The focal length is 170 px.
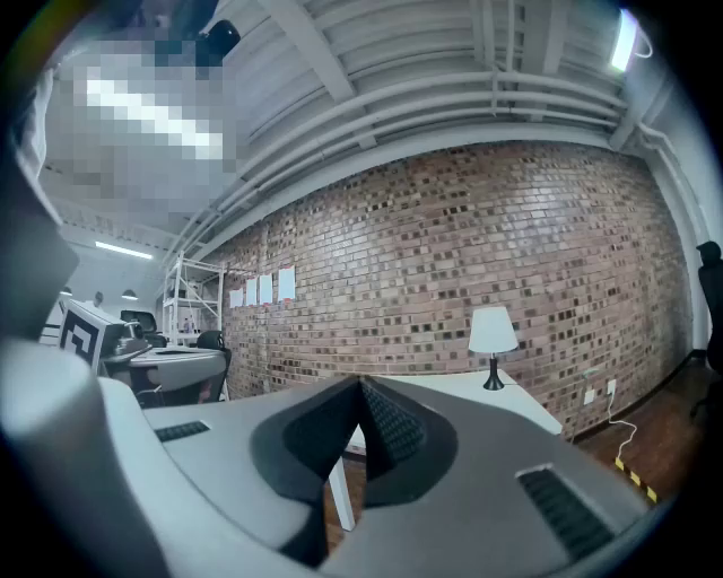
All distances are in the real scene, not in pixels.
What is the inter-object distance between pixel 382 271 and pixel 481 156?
45.29 inches

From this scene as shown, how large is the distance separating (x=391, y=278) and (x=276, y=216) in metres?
1.415

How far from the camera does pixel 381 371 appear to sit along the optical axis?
991mm

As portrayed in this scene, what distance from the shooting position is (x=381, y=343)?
102.1cm

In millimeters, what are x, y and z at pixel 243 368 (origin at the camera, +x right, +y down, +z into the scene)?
(-1293, 912, 1529)

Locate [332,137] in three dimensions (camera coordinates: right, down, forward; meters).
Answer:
(-0.215, -1.131, 1.027)

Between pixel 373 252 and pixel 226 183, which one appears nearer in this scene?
pixel 373 252

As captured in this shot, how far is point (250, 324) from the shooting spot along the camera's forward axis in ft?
5.084

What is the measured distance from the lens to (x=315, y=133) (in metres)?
1.242

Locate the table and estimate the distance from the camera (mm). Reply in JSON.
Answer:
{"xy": [451, 390], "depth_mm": 640}

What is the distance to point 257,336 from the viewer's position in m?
1.484

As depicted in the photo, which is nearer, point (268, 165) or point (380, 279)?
point (380, 279)

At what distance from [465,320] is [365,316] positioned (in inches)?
23.99

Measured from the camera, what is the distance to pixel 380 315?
105.2cm

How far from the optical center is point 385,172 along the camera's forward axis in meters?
1.181

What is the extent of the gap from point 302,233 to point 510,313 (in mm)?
1624

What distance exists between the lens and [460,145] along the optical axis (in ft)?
3.154

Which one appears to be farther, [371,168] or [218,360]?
[371,168]
